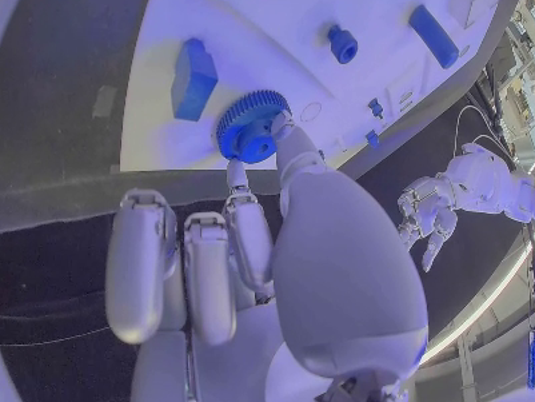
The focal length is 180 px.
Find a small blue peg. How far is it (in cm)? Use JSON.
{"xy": [343, 42], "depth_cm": 7.5}
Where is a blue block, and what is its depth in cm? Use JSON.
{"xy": [194, 76], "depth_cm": 5.7}
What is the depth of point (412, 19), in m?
0.08
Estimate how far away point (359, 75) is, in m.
0.13
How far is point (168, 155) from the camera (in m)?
0.12
